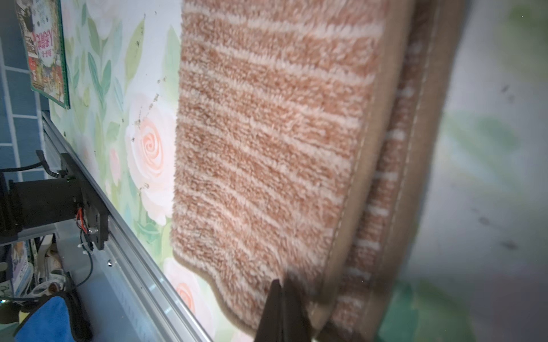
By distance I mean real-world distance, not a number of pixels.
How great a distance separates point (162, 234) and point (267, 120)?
161 millimetres

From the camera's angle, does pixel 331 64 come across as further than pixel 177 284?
No

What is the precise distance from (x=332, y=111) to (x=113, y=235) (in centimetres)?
33.1

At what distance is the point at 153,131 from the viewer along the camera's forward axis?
16.9cm

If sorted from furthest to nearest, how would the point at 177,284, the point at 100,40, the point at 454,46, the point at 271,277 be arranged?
1. the point at 100,40
2. the point at 177,284
3. the point at 271,277
4. the point at 454,46

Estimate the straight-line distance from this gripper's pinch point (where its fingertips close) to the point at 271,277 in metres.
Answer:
0.009

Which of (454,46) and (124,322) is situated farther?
(124,322)

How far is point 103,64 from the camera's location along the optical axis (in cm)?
21.4

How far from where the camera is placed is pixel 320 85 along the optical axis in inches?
2.95

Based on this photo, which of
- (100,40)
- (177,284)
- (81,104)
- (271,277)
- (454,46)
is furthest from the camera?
(81,104)

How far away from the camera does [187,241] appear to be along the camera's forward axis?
148 mm

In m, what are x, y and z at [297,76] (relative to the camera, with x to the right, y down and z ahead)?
(0.009, -0.038, 0.079)

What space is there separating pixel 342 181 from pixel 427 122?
33mm

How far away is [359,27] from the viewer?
0.066 meters

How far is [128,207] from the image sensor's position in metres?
0.226

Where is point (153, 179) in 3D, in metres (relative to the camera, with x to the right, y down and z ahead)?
(-0.115, 0.002, 0.181)

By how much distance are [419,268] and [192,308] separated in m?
0.179

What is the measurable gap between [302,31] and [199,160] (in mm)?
89

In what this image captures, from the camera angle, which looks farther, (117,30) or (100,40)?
(100,40)

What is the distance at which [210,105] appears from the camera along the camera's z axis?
11.2cm

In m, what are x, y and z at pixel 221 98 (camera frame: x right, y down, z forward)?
(-0.030, -0.040, 0.106)

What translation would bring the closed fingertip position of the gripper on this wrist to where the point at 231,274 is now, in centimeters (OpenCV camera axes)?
(-2.9, 0.8, 2.9)

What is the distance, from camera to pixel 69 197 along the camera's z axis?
28.5cm

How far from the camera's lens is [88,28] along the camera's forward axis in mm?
225

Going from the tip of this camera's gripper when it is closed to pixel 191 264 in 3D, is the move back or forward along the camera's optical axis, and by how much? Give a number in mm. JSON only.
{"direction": "forward", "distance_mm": 53}

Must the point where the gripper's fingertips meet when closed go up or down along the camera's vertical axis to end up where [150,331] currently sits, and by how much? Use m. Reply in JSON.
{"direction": "down", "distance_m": 0.125}

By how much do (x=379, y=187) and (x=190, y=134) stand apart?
0.377 ft
